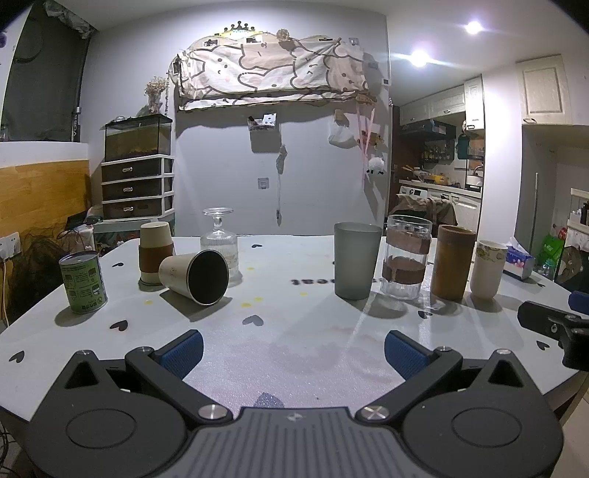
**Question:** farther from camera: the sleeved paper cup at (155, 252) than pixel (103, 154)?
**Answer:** No

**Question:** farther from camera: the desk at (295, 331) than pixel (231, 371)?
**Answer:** Yes

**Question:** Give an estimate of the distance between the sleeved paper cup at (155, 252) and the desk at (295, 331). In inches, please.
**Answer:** My estimate is 11.1 inches.

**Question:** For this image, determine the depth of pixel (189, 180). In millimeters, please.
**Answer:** Somewhere near 1263 millimeters.

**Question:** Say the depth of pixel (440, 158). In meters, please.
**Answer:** 2.900 meters, roughly.

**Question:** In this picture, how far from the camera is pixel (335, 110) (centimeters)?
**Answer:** It's about 120.0 centimeters away.

